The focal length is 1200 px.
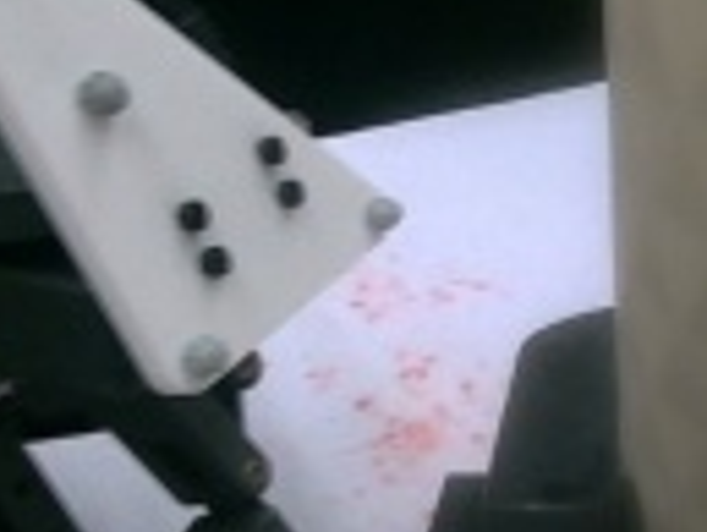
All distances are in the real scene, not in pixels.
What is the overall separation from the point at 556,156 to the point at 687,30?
1.406ft

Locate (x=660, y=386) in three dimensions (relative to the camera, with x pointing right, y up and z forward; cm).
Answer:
(1.9, -0.7, 7.2)

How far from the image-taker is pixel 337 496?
1.044 ft

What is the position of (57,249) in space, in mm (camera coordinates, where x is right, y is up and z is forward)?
(-39, 2, 181)

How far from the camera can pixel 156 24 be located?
0.172 metres

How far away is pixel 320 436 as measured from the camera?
34.0cm

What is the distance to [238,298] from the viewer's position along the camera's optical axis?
0.586 feet

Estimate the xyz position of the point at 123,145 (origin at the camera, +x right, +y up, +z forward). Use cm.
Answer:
(-2.8, 1.5, 16.5)

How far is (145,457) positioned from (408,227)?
0.664 feet

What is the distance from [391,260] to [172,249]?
0.252 metres

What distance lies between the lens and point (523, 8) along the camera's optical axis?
1.209 metres

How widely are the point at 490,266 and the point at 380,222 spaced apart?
0.211m

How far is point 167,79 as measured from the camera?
0.172 metres

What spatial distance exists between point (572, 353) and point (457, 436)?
0.241 m

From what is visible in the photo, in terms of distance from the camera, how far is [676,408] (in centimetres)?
7.1

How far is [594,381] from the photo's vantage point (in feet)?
0.301

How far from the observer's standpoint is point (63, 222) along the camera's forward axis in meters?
0.160
